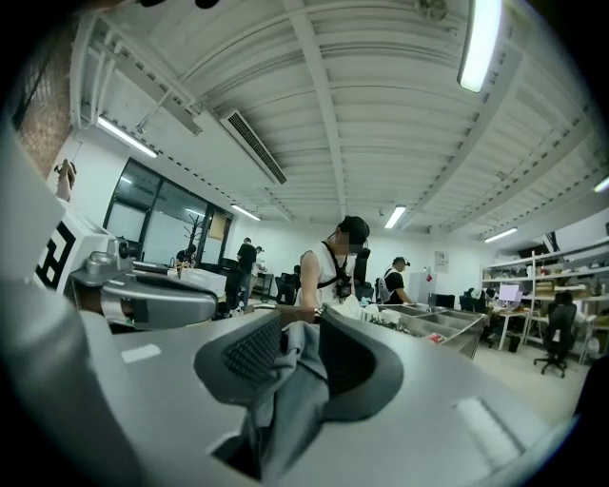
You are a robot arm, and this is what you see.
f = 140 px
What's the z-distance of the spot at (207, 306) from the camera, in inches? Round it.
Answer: The spot at (207, 306) sits about 4 in away.
